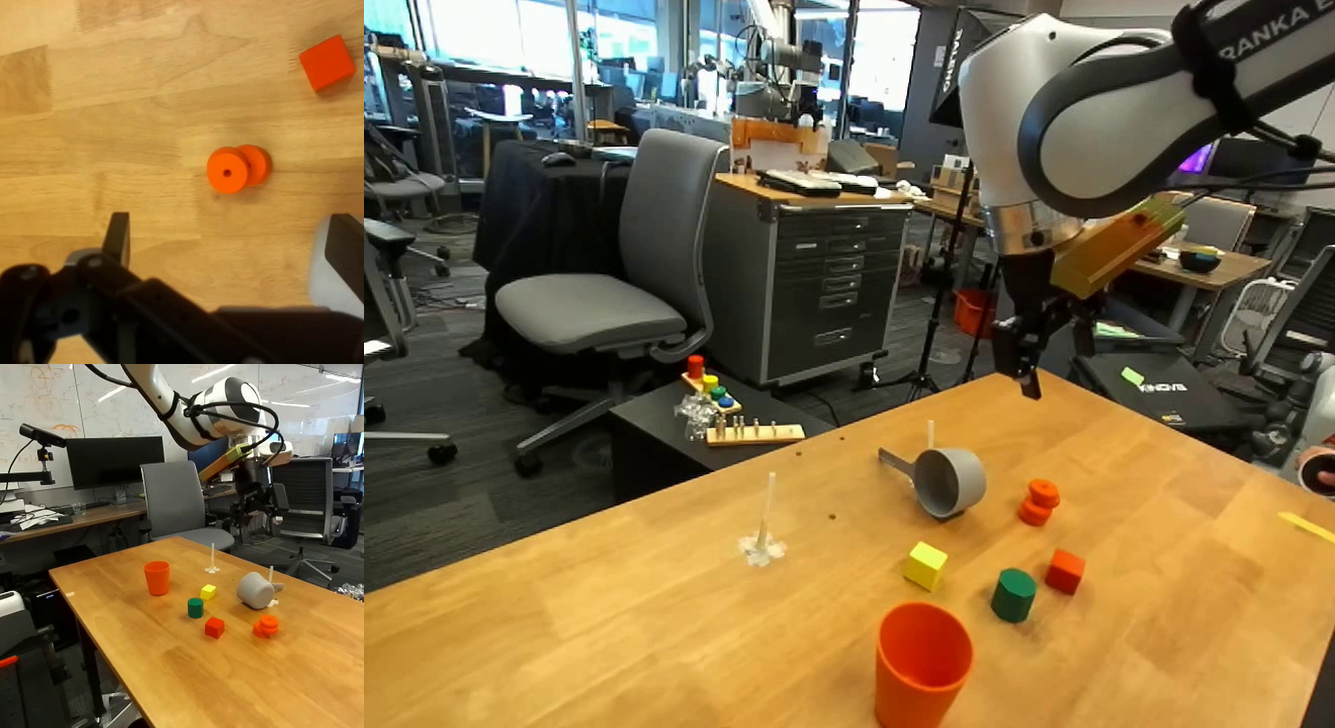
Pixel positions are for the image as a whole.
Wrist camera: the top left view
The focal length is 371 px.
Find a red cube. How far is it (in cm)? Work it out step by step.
Location: (327, 63)
Endpoints: (318, 44), (336, 83)
Apparent span = √((336 − 318)² + (83 − 44)²) = 43 px
Physical span ≈ 3.4 cm
Distance from the camera = focal length × physical span ÷ apparent span = 371 × 3.4 ÷ 43 = 29.3 cm
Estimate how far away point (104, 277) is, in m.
0.108
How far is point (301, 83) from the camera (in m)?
0.329
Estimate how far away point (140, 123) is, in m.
0.398
